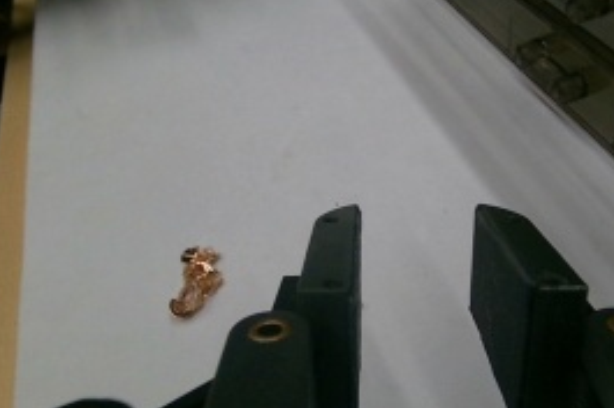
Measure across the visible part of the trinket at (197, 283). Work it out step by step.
Physical size ~ 2.7 cm
Edges: (189, 317), (206, 249)
Apparent size = sqrt((206 - 189)**2 + (317 - 249)**2) = 70 px
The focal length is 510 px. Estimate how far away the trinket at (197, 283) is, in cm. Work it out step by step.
Distance = focal length * physical size / apparent size = 510 * 2.7 / 70 = 19.7 cm
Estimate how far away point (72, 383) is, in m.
0.169
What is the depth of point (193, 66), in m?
0.271
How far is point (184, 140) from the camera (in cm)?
23.5
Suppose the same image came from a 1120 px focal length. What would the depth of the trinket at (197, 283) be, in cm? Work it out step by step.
Distance = focal length * physical size / apparent size = 1120 * 2.7 / 70 = 43.2 cm
